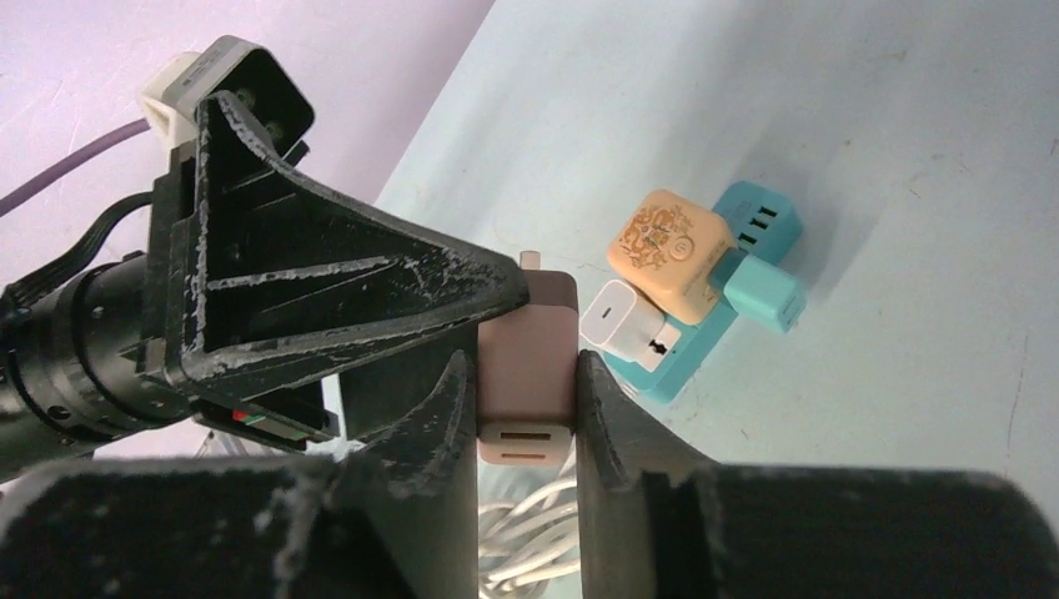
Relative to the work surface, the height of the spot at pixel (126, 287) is 300 mm.
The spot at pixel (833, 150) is 0 mm above the work surface.
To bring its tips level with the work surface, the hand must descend 232 mm.
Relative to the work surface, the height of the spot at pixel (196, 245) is 301 mm.
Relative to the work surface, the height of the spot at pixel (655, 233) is 92 mm.
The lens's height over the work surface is 346 mm.
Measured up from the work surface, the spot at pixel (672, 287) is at 89 mm.
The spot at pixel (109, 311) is 301 mm above the work surface.
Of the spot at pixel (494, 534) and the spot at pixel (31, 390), the spot at pixel (31, 390) is higher.
